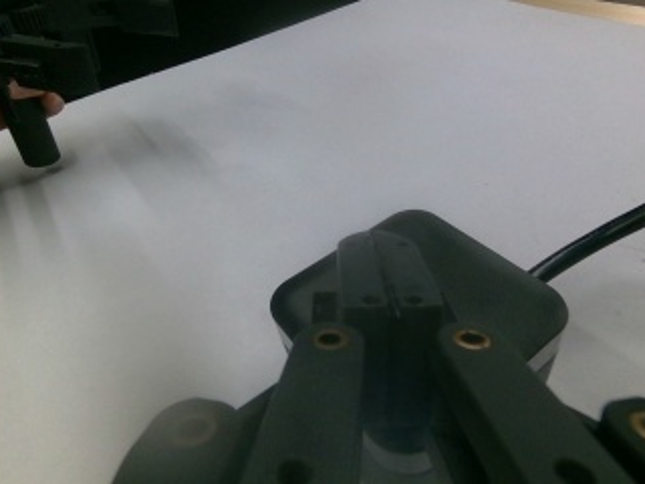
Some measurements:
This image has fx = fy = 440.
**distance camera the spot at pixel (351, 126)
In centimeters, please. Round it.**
That's 30 cm.

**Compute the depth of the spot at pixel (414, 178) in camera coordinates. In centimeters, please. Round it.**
Roughly 25 cm from the viewpoint.

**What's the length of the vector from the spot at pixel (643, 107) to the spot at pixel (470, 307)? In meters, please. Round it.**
Roughly 0.24 m in a straight line.

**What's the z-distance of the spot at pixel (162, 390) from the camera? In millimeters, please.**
Maybe 175 mm.

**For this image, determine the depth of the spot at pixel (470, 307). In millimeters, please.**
The spot at pixel (470, 307) sits about 103 mm away.

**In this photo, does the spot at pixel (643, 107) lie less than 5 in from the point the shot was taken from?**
no

